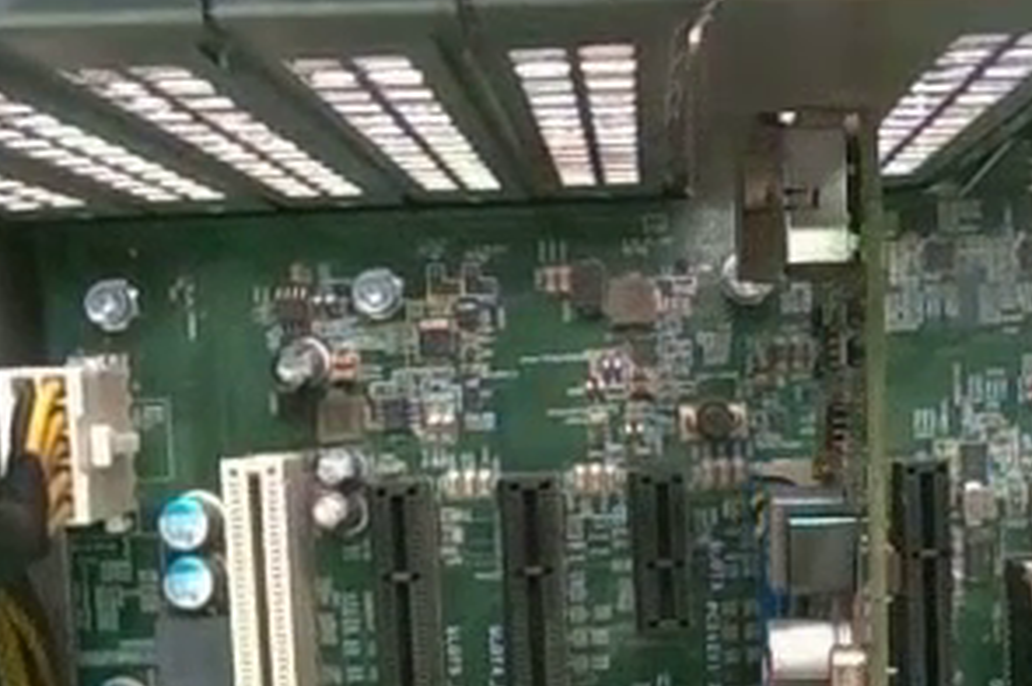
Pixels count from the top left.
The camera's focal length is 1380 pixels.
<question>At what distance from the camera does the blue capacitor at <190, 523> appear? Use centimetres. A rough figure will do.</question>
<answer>21 cm</answer>
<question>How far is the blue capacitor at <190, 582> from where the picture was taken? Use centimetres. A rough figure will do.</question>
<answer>21 cm</answer>
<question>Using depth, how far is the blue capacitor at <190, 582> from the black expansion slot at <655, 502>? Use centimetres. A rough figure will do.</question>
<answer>7 cm</answer>
